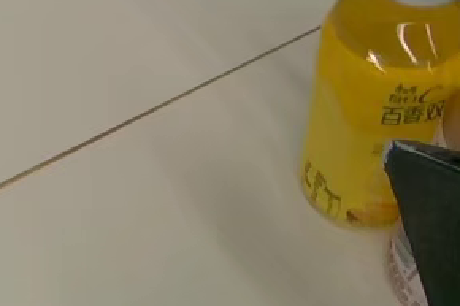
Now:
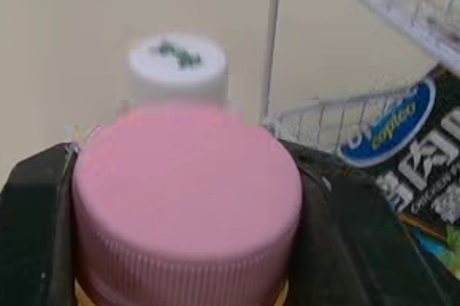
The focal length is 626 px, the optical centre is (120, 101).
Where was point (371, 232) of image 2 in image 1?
on the gripper
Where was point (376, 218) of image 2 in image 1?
on the gripper
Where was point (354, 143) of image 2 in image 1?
out of view
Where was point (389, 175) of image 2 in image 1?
out of view
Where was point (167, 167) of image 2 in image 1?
out of view
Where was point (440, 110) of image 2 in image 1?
out of view
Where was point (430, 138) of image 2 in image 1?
out of view
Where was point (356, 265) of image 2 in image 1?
on the gripper
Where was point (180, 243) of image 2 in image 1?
out of view
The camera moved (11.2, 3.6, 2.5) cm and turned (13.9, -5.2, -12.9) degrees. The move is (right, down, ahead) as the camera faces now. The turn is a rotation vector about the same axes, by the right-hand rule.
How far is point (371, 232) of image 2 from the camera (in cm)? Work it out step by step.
Match in image 1: it moves with the camera, so can't triangulate
Depth ≈ 6.9 cm
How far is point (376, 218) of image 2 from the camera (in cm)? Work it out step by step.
Match in image 1: it moves with the camera, so can't triangulate
Depth ≈ 7.1 cm
